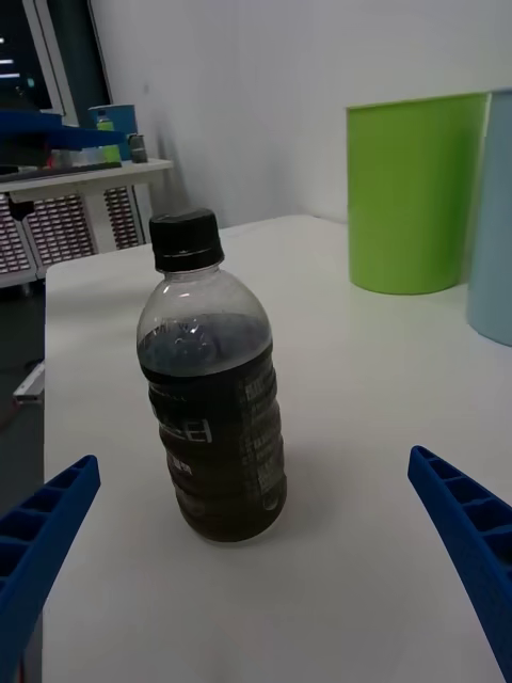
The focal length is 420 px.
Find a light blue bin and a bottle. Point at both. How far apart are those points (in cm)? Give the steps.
Light blue bin: at (490, 304), depth ≈ 40.8 cm
Bottle: at (205, 354), depth ≈ 18.6 cm
Offset across the image ≈ 25.8 cm
Depth offset = 40.8 − 18.6 = 22.2 cm
Total distance = √(offset across the image² + depth offset²) = √(25.8² + 22.2²) = 34.0 cm
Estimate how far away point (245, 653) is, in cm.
19.0
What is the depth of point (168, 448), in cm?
22.3
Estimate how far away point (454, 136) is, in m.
0.446
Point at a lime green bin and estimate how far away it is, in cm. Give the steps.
Pixel: (411, 184)
Opposite edges: (417, 101), (417, 292)
Apparent size = 292 − 101 = 191 px
Actual size ≈ 21.4 cm
Distance from the camera = focal length × actual size / apparent size = 420 × 21.4 / 191 = 47.1 cm
